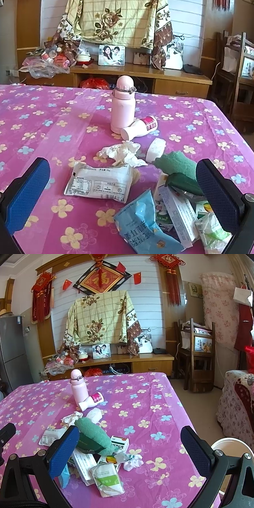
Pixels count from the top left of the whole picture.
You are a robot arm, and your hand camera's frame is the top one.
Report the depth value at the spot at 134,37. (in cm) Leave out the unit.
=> 146.0
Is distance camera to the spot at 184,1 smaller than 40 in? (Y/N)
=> N.
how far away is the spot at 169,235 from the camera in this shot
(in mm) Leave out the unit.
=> 250
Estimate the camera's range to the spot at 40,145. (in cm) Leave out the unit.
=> 43.0
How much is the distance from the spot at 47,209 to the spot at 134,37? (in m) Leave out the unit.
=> 1.557
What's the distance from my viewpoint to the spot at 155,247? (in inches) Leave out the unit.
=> 7.7
